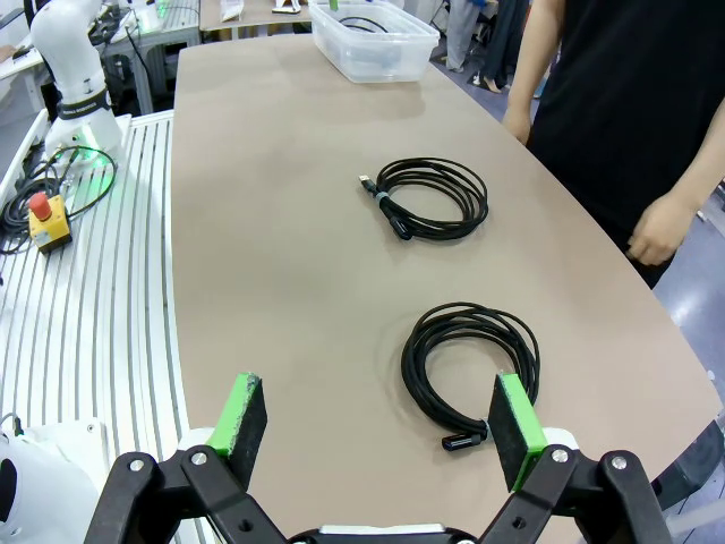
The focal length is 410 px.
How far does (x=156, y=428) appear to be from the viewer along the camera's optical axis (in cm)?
44.7

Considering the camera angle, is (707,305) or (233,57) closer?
(233,57)

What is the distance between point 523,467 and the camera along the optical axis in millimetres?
97

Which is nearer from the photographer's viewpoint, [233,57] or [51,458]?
[51,458]

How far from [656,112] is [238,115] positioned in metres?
0.72

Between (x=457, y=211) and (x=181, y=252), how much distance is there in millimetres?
356

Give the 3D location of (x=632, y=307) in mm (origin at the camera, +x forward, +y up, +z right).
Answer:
(463, -34, 358)

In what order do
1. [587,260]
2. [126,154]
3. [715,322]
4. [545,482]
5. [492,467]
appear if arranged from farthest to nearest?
[715,322]
[126,154]
[587,260]
[492,467]
[545,482]

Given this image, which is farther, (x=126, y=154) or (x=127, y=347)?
(x=126, y=154)

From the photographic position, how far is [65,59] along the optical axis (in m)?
0.56

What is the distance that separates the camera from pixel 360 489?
12.08 inches

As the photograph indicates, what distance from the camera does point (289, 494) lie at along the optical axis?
0.972ft

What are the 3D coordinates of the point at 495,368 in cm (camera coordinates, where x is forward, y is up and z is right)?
(39.1, -8.7, 13.2)

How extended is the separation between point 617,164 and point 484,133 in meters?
0.26

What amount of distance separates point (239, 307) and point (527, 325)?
0.31m

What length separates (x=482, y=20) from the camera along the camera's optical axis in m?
3.17

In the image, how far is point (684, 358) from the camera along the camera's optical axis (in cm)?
41.8

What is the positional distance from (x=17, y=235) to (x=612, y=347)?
103.2 centimetres

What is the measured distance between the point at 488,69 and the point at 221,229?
336.1cm

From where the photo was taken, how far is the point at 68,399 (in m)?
0.45

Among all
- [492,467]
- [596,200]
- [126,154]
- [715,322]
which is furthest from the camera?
[715,322]

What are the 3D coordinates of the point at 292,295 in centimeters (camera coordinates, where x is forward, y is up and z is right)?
(42.4, -1.4, -7.5)

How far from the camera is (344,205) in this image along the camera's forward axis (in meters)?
0.52
